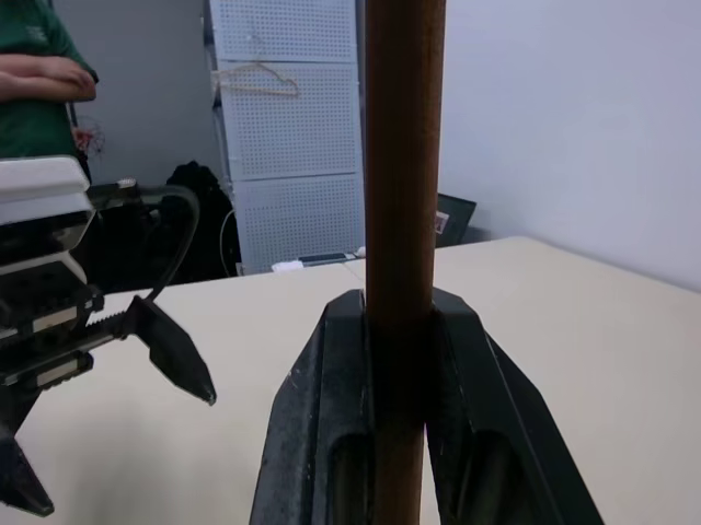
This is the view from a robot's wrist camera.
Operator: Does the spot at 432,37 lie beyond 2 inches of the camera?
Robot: yep
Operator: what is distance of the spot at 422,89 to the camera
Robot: About 7 centimetres from the camera.
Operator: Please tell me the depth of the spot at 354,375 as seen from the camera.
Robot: Somewhere near 7 centimetres.
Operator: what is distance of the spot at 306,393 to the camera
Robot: Approximately 6 centimetres.
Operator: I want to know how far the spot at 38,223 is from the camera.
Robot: Estimated at 16 centimetres.
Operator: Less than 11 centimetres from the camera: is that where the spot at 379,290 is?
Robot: yep
